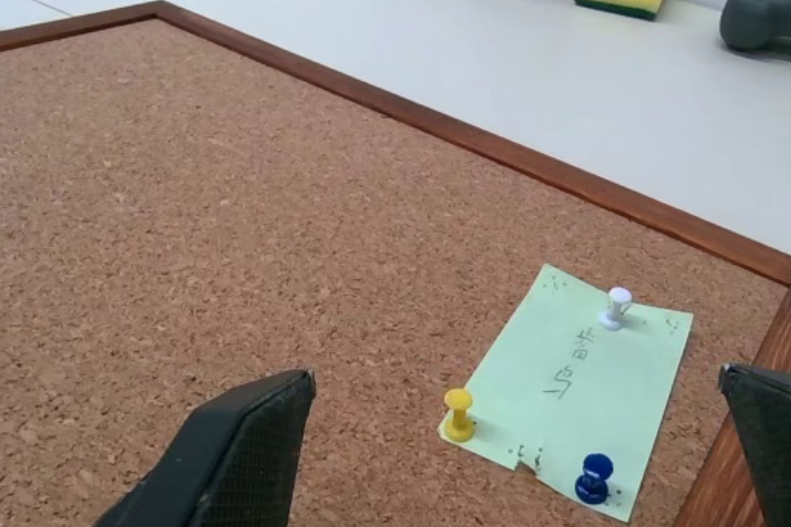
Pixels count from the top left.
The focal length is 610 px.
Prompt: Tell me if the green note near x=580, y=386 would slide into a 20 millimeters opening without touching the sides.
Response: No.

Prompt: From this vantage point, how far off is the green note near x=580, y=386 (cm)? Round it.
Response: 17 centimeters.

